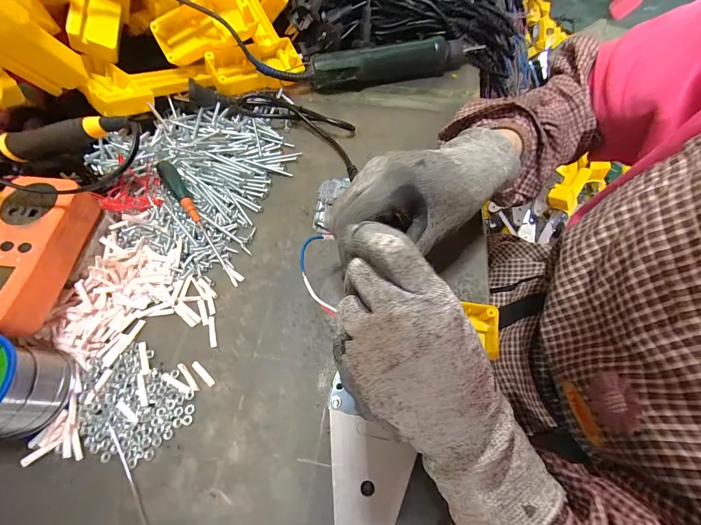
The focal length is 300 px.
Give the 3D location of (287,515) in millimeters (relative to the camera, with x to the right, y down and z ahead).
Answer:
(-43, 174, 209)

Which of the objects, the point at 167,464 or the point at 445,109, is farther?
the point at 445,109

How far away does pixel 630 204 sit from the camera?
226 millimetres

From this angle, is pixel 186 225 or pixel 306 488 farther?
pixel 186 225

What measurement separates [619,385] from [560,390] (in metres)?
0.069

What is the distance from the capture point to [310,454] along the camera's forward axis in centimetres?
22.5

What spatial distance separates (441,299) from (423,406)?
5.4 centimetres

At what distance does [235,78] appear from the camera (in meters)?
0.381

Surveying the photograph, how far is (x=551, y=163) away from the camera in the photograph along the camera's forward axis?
0.883 ft

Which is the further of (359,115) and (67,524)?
(359,115)

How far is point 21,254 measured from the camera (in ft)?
0.740

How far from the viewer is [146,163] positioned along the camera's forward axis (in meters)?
0.323

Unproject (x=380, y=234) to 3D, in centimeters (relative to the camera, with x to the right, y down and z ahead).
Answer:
(1.5, -1.4, 15.2)

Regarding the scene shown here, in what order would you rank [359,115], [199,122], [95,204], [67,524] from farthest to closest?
[359,115]
[199,122]
[95,204]
[67,524]

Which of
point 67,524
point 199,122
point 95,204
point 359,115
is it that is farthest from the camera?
point 359,115

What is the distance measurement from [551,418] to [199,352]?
351 millimetres

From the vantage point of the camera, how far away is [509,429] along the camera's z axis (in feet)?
0.523

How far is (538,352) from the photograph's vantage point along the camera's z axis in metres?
0.341

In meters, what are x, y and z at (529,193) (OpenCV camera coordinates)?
(0.164, -0.063, 0.278)

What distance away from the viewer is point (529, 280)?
416mm

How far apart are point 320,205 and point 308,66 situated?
0.209 m

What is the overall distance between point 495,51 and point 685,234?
42.0 cm

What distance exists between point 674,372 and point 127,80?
0.551 m
